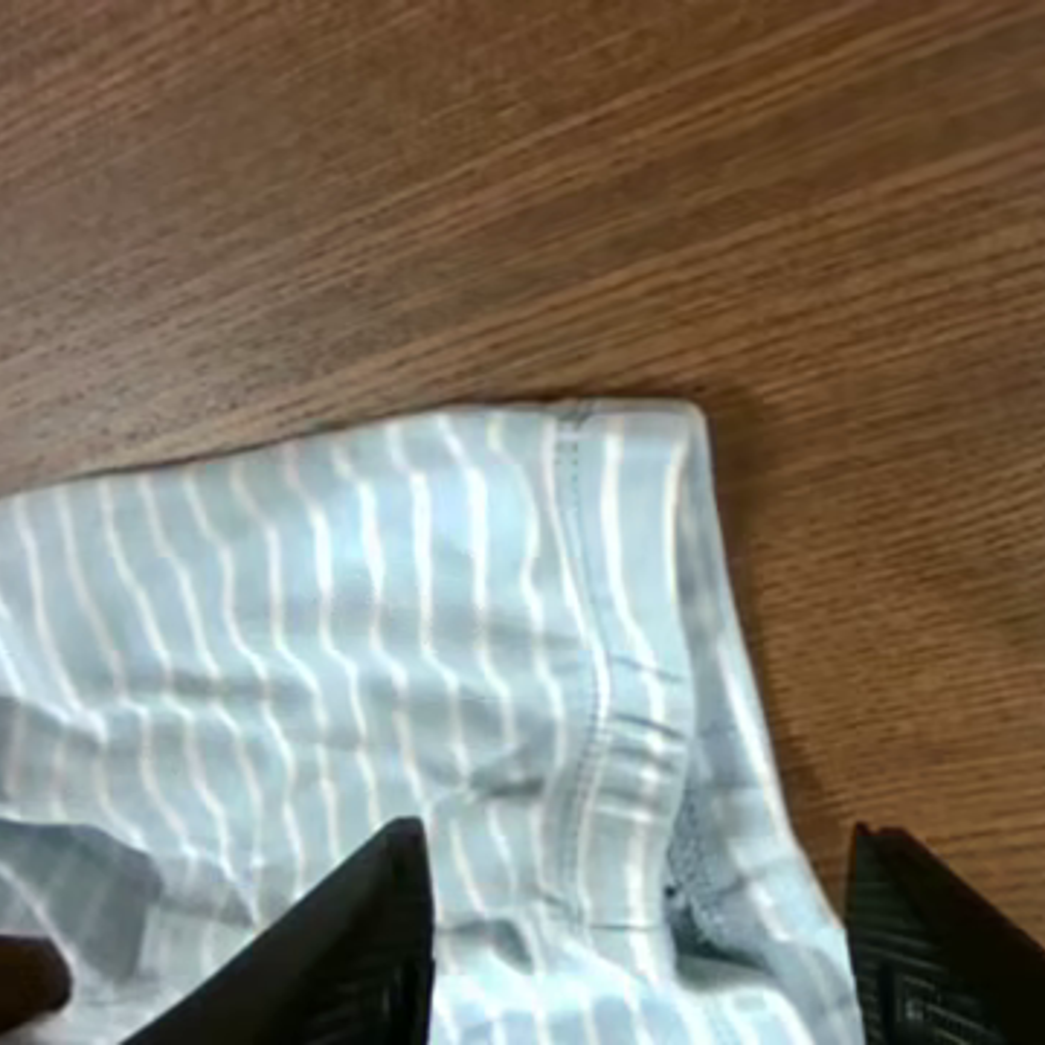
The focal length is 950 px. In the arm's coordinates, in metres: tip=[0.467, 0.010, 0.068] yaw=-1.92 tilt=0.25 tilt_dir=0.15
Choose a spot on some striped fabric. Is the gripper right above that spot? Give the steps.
Striped fabric: pixel (190, 666)
Spot straight below the gripper: (715, 629)
Error right in the image: about -0.106 m
Error up in the image: about -0.014 m
Image right, in the arm's axes = (cos(yaw), sin(yaw)) = (cos(-1.92), sin(-1.92)) = (-0.342, -0.940)
Image up, in the arm's axes = (-sin(yaw), cos(yaw)) = (0.940, -0.342)
Move = error right * image right + error up * image up = -0.106 * (-0.342, -0.940) + (-0.014) * (0.940, -0.342) = (0.023, 0.104) m
Target = tip + move = (0.467, 0.010) + (0.023, 0.104) = (0.490, 0.114) m
Distance to move = sqrt(0.023^2 + 0.104^2) = 0.107 m
Lined up (within 0.02 m)? 0.107 >= 0.02, so no
